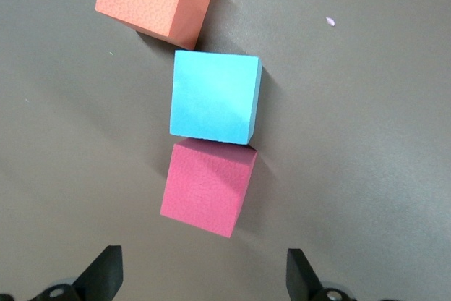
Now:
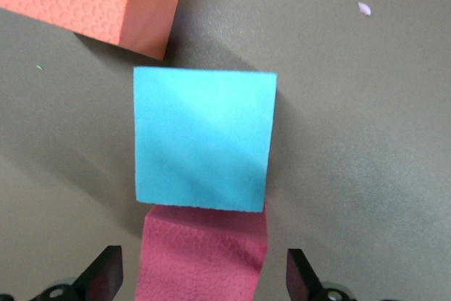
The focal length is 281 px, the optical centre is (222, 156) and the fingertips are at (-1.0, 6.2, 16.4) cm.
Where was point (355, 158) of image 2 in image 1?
[324, 126]
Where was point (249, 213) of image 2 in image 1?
[239, 146]
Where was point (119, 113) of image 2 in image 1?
[161, 86]
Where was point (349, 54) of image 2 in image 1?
[320, 52]
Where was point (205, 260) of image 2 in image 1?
[209, 176]
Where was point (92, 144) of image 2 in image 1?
[141, 107]
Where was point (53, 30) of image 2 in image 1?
[124, 30]
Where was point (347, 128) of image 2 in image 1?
[318, 104]
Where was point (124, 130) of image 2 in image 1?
[163, 98]
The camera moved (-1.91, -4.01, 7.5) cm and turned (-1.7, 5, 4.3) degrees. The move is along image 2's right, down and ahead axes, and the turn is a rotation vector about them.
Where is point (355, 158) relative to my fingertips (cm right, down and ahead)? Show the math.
In image 1: (324, 126)
Lens distortion: small
Without the rotation = (324, 126) rotated by (1.7, -5, -4.3) degrees = (295, 112)
Disparity in x = 295 - 355 = -60 px
Pixels from centre = 295 - 222 = 73 px
Depth = (focal length * move right - pixels from centre * move ahead) / disparity = (281 * (-1.91) - 73 * 7.5) / (-60) = (-536.71 - 547.5) / (-60) = -1084.21 / (-60) = 18.1 cm
Right of the camera = (x - centre x) * depth / focal length = (355 - 222) * 18.1 / 281 = 8.6 cm
Down from the camera = (y - centre y) * depth / focal length = (158 - 156) * 18.1 / 281 = 0.1 cm
Offset = (right, down, depth) - fingertips = (8.6, 0.1, 18.1) - (-1.0, 6.2, 16.4) = (9.6, -6.1, 1.7) cm
Would the fingertips close on that exact spot? no
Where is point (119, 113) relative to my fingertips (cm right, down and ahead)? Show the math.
In image 1: (161, 86)
Lens distortion: small
Without the rotation = (161, 86) rotated by (1.7, -5, -4.3) degrees = (129, 81)
Disparity in y = 81 - 113 = -32 px
Pixels from centre = 81 - 156 = -75 px
Depth = (focal length * move down - pixels from centre * move ahead) / disparity = (281 * (-4.01) - (-75) * 7.5) / (-32) = (-1126.81 - (-562.5)) / (-32) = -564.31 / (-32) = 17.6 cm
Right of the camera = (x - centre x) * depth / focal length = (119 - 222) * 17.6 / 281 = -6.5 cm
Down from the camera = (y - centre y) * depth / focal length = (113 - 156) * 17.6 / 281 = -2.7 cm
Offset = (right, down, depth) - fingertips = (-6.5, -2.7, 17.6) - (-1.0, 6.2, 16.4) = (-5.5, -8.9, 1.2) cm
Would the fingertips close on that exact spot? no
